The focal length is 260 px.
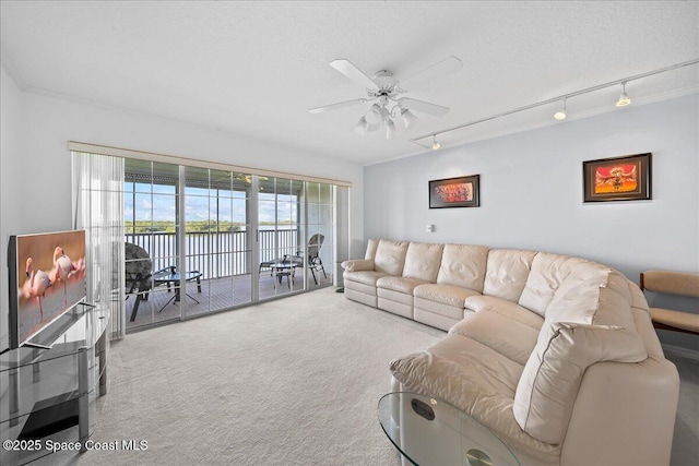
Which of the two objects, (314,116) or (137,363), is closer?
(137,363)

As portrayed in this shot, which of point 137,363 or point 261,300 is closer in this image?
point 137,363

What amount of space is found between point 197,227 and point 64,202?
1.28 meters

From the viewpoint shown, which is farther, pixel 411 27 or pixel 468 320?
pixel 468 320

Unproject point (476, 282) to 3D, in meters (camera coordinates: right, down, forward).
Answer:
(1.68, 0.65, 3.41)

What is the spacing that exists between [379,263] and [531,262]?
229cm

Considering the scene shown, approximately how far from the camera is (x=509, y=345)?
1899 mm

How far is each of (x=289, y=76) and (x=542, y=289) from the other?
321 centimetres

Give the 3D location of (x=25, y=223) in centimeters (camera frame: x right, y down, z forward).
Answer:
(-300, -9, 240)

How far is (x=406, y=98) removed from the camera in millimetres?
2094

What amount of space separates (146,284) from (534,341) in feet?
13.9

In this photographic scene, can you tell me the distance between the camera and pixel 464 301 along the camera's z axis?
9.87 ft

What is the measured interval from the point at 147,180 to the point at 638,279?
570 cm

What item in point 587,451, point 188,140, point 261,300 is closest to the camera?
point 587,451

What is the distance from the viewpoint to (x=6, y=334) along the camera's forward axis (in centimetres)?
194

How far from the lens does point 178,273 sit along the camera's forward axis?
348 cm

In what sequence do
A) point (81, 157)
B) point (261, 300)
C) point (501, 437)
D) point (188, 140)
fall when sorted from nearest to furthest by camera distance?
1. point (501, 437)
2. point (81, 157)
3. point (188, 140)
4. point (261, 300)

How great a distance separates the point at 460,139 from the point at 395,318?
9.28ft

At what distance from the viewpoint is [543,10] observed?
1537 millimetres

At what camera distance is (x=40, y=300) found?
5.64 ft

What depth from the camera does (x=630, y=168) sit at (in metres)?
2.72

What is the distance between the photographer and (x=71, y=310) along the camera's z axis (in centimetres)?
228

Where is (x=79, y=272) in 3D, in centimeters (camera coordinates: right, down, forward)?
(-233, 34, 223)
